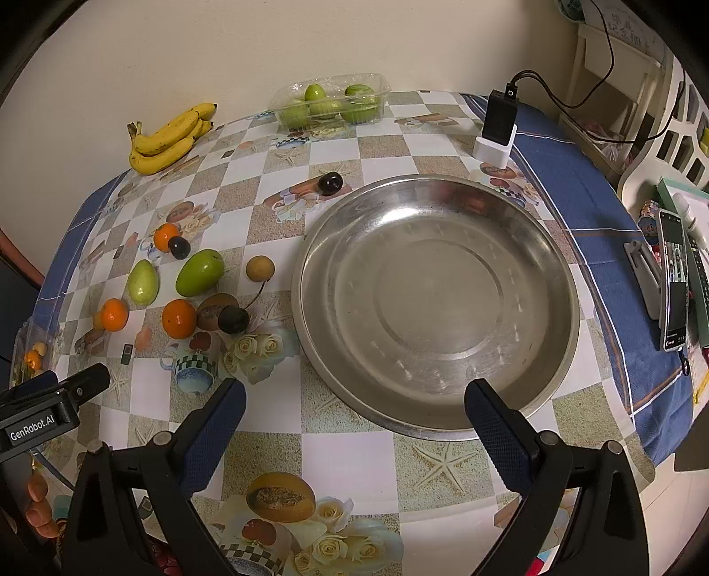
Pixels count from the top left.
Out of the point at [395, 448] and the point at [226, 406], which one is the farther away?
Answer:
the point at [395, 448]
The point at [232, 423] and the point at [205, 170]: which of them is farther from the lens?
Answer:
the point at [205, 170]
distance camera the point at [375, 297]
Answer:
225 mm
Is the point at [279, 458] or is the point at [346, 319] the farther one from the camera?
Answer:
the point at [346, 319]
